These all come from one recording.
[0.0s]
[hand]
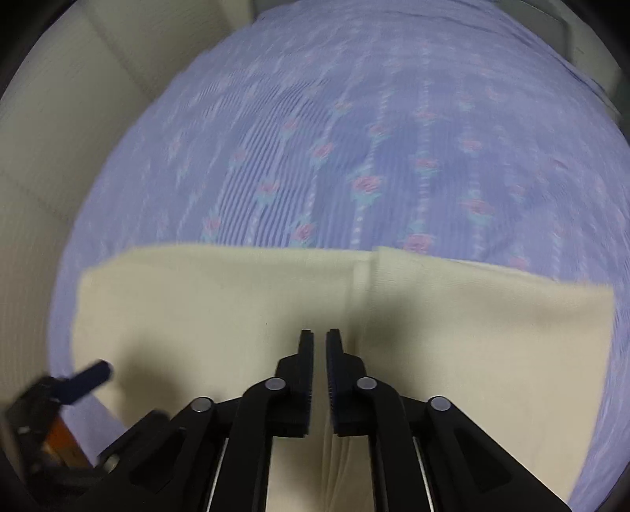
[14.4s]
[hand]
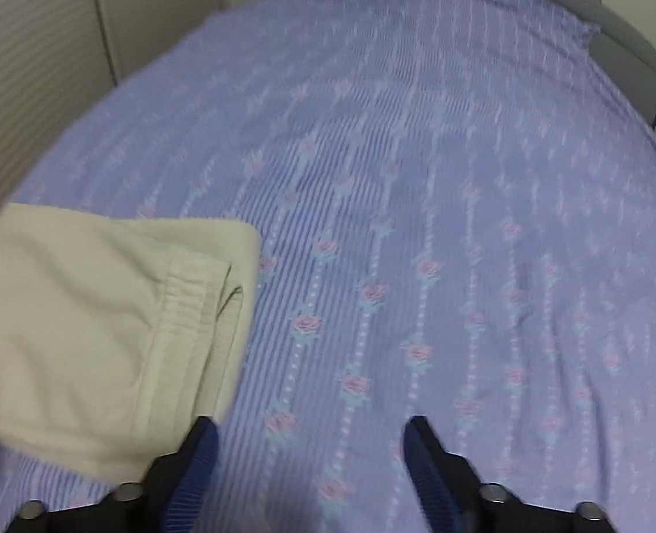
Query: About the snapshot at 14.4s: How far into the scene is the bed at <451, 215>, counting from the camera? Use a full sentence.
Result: Relative to the camera, the bed at <451, 215> sits at a depth of 0.412 metres.
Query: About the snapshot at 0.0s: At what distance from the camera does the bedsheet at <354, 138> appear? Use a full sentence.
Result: The bedsheet at <354, 138> is at a depth of 0.221 metres.
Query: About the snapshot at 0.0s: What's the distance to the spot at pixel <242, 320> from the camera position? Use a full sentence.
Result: The camera is separated from the spot at pixel <242, 320> by 0.170 metres.
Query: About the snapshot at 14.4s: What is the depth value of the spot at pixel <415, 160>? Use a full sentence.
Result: The distance between the lens and the spot at pixel <415, 160> is 0.463 metres.
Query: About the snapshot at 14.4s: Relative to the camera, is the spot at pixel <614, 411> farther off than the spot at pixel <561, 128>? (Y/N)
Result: N.
